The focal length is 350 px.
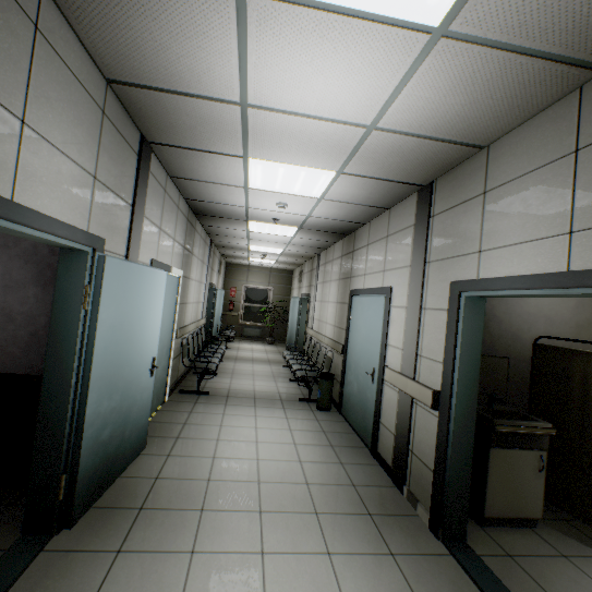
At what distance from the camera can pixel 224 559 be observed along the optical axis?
2495 millimetres

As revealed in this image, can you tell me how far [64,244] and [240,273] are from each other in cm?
1324

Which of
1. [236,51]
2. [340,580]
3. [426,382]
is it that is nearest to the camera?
[236,51]

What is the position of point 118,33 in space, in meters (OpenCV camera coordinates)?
(-1.03, -1.52, 1.99)

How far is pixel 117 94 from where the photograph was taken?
8.68ft

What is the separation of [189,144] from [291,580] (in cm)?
370

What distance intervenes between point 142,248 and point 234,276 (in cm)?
1169

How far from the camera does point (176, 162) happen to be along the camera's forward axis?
3.96m

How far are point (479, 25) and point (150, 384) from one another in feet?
13.5

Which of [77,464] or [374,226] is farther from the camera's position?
[374,226]

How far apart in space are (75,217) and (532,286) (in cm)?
302

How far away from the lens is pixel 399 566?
2611 millimetres

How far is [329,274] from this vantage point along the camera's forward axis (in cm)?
824

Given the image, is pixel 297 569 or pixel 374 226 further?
pixel 374 226

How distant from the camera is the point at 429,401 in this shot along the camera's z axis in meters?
3.27

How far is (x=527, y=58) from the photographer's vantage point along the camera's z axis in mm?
1850

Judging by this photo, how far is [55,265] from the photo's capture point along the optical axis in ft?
10.7

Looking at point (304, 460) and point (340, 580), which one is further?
point (304, 460)

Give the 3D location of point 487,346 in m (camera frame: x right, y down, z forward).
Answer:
(2.11, 0.55, 3.83)

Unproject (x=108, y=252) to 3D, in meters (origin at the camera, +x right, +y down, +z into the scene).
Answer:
(-1.56, -0.37, 2.91)

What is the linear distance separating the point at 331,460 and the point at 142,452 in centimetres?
219

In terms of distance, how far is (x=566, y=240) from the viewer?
2043 millimetres

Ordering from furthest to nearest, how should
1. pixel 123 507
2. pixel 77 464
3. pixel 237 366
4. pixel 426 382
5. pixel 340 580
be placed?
pixel 237 366 > pixel 426 382 > pixel 123 507 > pixel 77 464 > pixel 340 580
